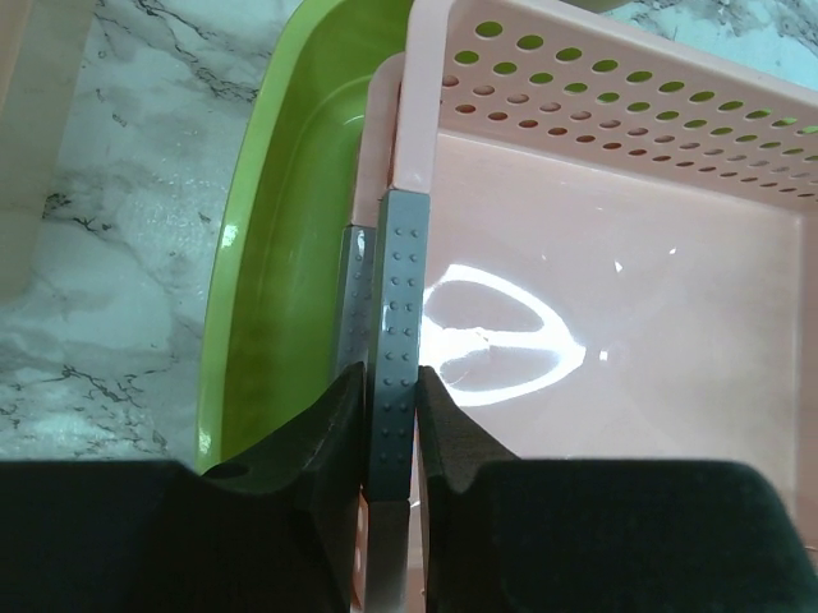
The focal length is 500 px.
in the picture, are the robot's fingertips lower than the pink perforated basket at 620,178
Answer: Yes
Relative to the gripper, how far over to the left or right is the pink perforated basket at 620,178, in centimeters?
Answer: Right by 11 centimeters
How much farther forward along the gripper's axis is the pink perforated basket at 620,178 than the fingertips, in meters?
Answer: 0.14 meters
